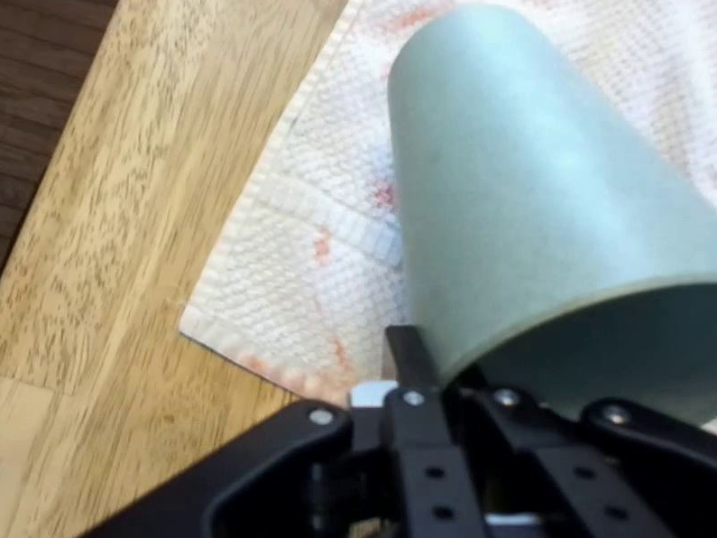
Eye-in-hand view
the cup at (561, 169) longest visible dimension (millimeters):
127
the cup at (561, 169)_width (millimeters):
71
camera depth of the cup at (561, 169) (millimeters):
143
